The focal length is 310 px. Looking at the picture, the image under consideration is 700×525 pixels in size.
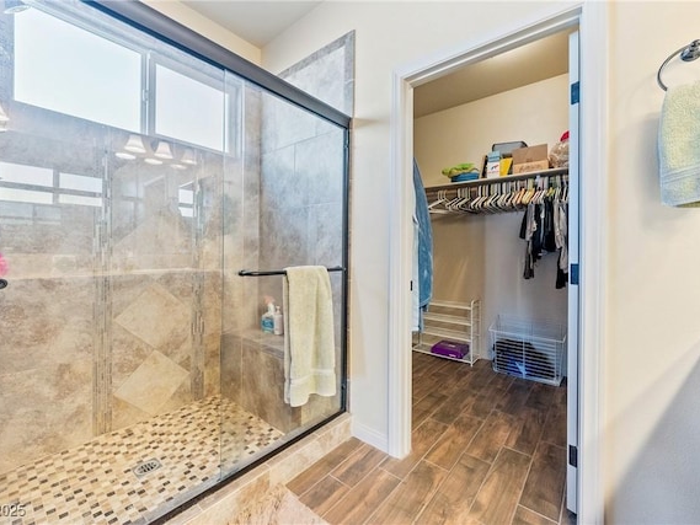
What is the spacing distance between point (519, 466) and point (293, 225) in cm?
190

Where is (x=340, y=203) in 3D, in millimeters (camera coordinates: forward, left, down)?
(1948, 64, -374)

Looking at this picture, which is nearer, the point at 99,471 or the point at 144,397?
the point at 99,471

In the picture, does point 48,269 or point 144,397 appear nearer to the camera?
point 48,269

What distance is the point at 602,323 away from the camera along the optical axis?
3.81ft

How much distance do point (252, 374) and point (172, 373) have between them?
0.65 metres

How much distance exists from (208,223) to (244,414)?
140 cm

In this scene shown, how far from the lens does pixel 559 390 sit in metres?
2.50

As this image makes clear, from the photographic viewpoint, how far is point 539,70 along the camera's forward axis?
2.63m

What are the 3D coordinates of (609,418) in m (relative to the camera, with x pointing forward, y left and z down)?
(1.16, -0.98, 0.59)

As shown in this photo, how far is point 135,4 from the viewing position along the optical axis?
108 cm

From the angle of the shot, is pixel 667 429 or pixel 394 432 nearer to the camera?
pixel 667 429

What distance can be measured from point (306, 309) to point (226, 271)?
0.67 m

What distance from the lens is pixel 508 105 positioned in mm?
2967

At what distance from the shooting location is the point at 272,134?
2217mm

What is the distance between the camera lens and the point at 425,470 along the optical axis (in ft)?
5.17

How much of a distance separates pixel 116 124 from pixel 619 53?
2632 millimetres

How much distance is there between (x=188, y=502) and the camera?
1.24 metres

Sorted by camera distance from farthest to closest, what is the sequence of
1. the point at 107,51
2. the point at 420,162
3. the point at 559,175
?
the point at 420,162 → the point at 559,175 → the point at 107,51

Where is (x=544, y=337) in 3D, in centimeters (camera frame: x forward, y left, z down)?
(280, -176, 68)

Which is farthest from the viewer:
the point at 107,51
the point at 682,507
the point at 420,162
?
the point at 420,162

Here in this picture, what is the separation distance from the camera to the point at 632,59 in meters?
1.11

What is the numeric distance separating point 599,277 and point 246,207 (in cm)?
196
